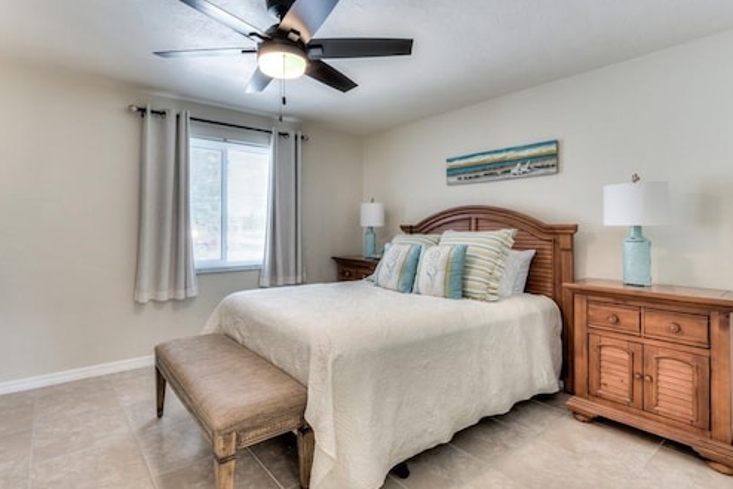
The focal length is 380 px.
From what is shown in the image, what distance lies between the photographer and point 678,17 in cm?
218

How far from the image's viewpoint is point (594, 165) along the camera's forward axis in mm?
2911

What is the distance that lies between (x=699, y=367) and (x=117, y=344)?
3.99 meters

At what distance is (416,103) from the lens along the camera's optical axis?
3.58m

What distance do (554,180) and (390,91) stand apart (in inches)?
60.4

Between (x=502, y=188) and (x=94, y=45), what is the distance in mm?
3316

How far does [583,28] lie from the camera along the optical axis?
90.0 inches

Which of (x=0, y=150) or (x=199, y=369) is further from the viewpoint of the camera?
(x=0, y=150)

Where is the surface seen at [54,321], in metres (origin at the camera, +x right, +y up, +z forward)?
(-2.45, -0.60, 2.79)

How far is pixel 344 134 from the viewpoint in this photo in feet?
15.2

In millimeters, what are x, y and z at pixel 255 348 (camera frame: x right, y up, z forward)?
(-646, -592, 2155)

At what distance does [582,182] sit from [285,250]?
2773 mm

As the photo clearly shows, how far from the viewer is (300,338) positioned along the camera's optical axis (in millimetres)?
1826

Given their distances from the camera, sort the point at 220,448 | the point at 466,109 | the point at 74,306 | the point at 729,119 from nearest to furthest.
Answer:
the point at 220,448, the point at 729,119, the point at 74,306, the point at 466,109

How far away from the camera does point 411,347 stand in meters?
1.93

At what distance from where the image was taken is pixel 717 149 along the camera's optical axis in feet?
7.95

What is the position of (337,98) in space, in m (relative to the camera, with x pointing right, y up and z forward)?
(-0.28, 1.36, 3.41)

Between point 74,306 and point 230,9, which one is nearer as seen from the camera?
point 230,9

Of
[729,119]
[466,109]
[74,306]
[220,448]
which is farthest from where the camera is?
[466,109]

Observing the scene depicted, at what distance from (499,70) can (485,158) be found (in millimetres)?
837

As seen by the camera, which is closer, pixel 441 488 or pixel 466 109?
pixel 441 488

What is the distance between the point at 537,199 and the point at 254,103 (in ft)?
8.88

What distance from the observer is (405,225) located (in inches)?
168
